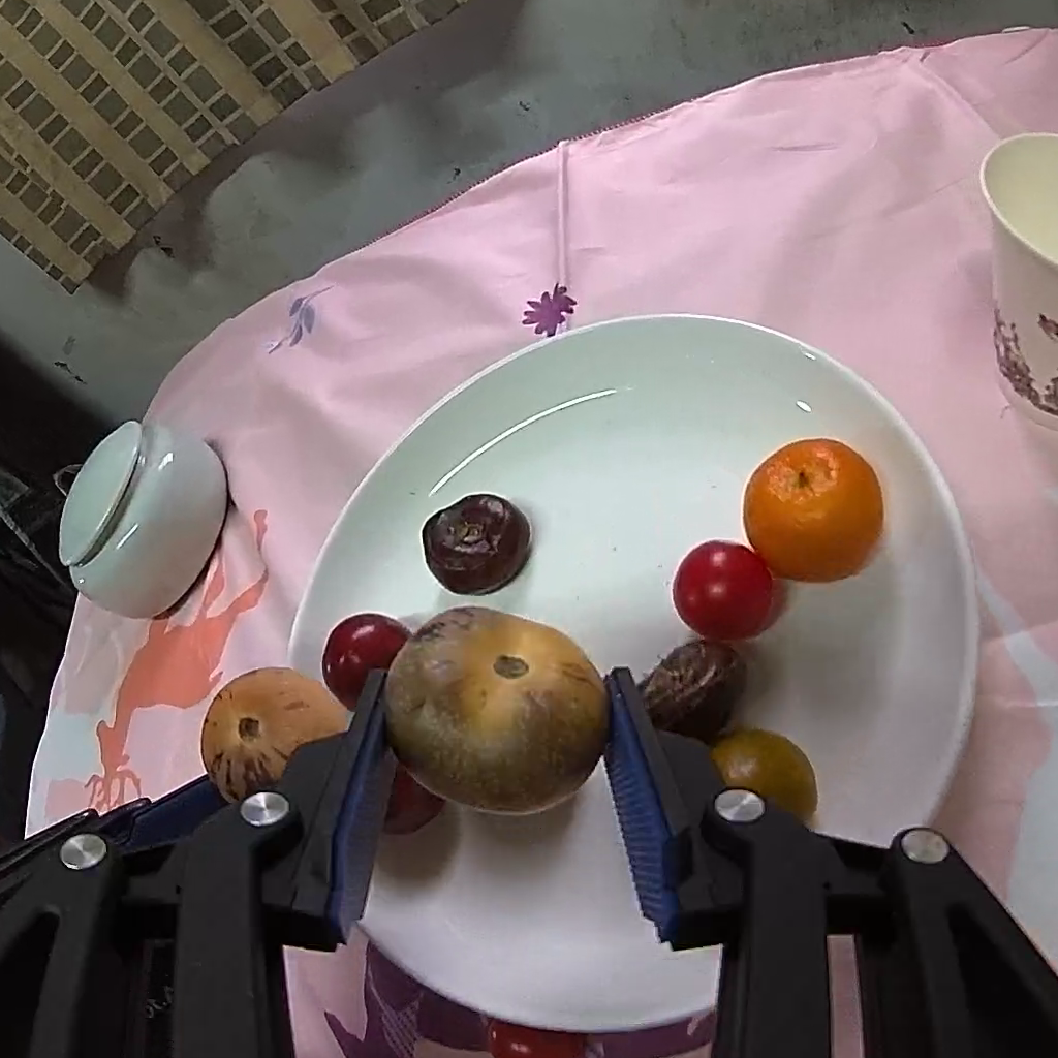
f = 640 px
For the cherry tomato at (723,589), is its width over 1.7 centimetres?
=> Yes.
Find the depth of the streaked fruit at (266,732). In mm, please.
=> 144 millimetres.
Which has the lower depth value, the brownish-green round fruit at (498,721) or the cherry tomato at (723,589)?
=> The brownish-green round fruit.
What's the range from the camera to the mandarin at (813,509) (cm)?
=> 16.8 centimetres.
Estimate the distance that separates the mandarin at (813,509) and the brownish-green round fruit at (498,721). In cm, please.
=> 11.9 centimetres.
